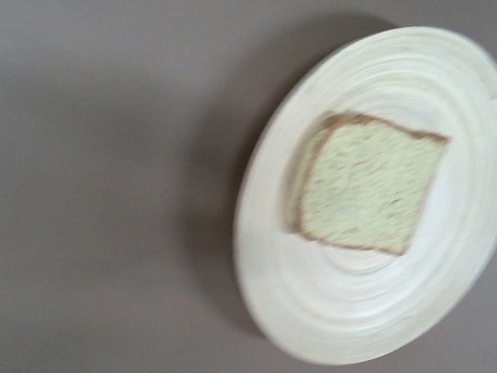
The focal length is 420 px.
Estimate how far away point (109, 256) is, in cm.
31.0
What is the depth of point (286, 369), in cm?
44.1
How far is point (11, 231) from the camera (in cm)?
27.4
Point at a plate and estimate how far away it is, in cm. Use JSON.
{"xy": [462, 235], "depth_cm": 45.1}
